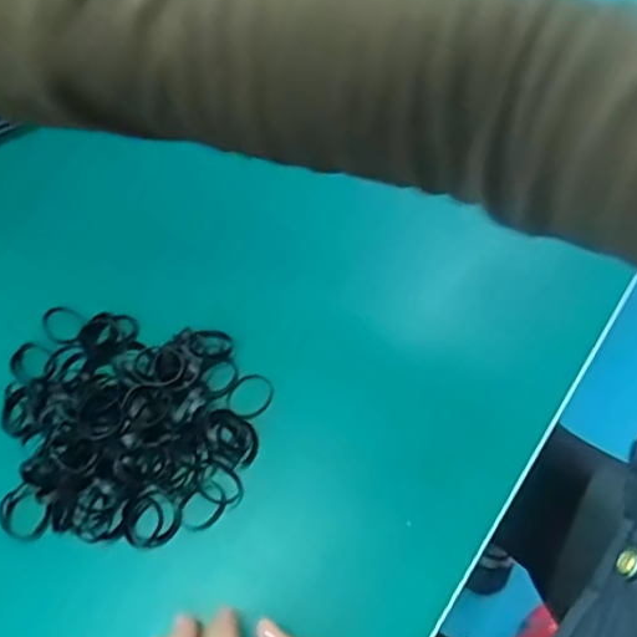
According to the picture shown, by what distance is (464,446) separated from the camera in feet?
1.585

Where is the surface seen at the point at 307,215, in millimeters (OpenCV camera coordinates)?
(-7, -68, 460)

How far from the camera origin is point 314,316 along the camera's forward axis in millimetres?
485

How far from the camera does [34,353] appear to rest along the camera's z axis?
0.430m

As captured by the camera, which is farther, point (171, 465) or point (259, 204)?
point (259, 204)

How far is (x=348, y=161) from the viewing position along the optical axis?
0.309 meters

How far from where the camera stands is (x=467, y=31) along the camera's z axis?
0.246 metres

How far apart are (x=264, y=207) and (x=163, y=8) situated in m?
0.206

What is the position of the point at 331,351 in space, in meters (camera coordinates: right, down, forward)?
(0.009, 0.023, 0.492)

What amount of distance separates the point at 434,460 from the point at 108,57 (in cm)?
33.9

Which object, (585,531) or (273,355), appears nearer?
(273,355)

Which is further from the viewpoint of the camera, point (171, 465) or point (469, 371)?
point (469, 371)

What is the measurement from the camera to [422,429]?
49.2 cm

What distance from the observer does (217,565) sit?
0.493 m

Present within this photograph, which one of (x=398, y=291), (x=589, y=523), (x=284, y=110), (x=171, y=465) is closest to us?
(x=284, y=110)

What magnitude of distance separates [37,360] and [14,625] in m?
0.173

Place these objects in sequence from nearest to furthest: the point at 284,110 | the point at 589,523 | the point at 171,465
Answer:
1. the point at 284,110
2. the point at 171,465
3. the point at 589,523

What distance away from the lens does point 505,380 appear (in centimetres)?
46.2

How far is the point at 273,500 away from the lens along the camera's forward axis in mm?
507

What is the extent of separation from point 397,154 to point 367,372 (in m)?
0.225

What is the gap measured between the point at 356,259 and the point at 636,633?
0.287m

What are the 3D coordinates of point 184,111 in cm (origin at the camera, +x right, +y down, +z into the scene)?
(-5.6, -8.6, 29.0)

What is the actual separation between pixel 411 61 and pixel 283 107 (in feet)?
0.185
